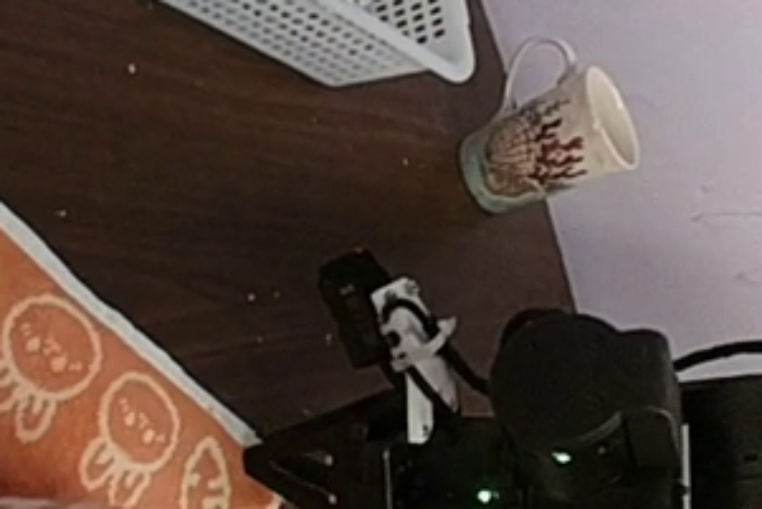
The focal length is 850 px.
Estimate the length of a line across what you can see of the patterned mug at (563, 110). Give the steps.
Actual size ≈ 14.9 cm
Edge pixels: (461, 145), (619, 91)
Apparent size = √((619 - 461)² + (145 - 91)²) = 167 px
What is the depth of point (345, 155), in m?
0.619
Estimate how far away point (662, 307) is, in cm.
80.3
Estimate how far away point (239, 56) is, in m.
0.575
